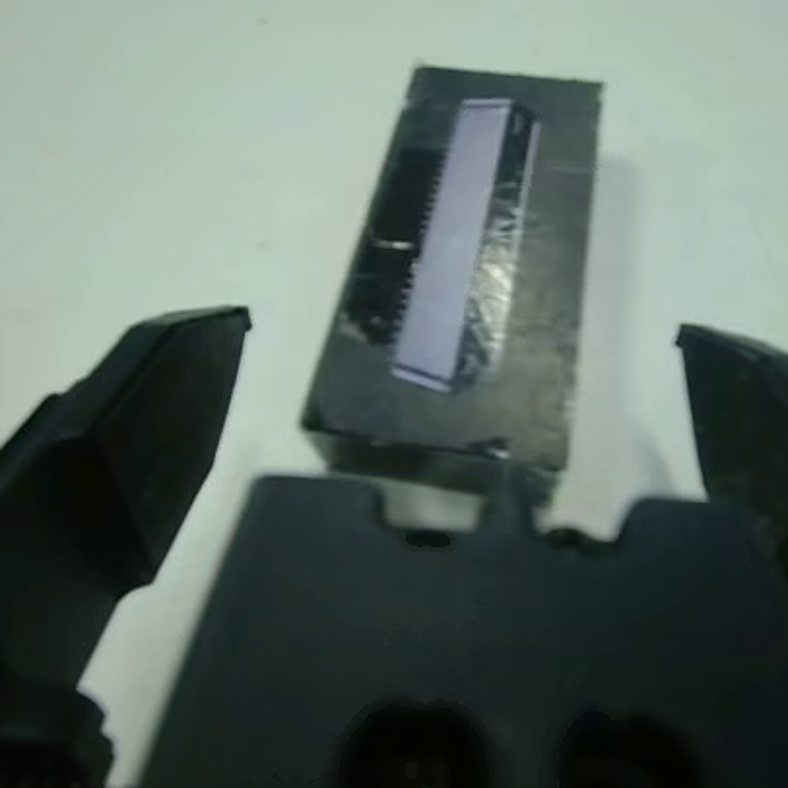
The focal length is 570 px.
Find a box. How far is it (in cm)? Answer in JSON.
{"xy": [449, 350], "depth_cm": 11.3}
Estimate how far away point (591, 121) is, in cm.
14.6
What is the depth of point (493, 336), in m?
0.115
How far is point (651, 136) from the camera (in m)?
0.179
